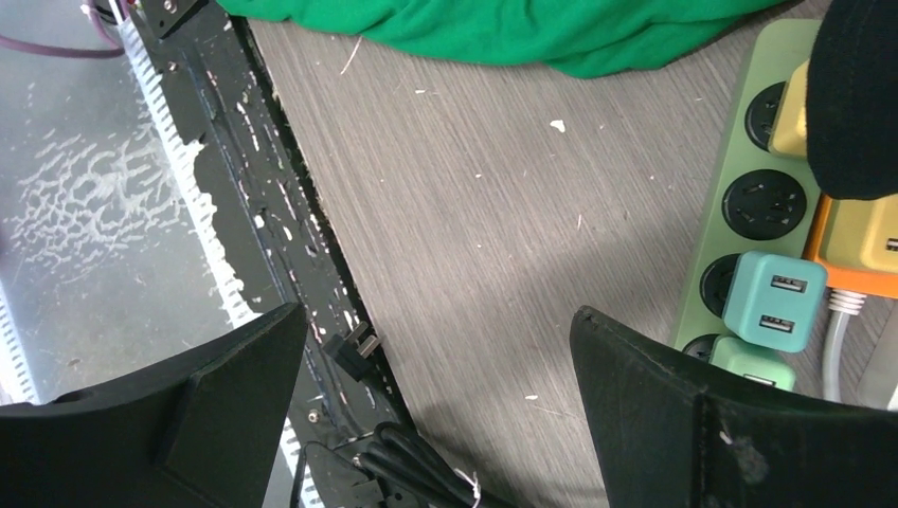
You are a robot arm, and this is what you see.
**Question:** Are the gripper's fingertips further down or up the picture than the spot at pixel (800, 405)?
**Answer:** Up.

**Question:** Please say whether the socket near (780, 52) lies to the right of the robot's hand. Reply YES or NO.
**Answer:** YES.

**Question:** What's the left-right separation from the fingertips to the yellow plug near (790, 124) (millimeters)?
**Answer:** 157 mm to the right.

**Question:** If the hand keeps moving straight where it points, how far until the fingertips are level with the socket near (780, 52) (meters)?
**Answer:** 0.144 m.

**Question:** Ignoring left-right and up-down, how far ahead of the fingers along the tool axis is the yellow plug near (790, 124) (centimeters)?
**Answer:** 9.2 cm.

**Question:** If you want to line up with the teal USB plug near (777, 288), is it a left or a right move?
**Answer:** Right.

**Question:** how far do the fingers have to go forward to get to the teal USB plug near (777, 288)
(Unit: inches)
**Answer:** 1.3 in.

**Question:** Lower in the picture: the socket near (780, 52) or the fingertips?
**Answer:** The fingertips.

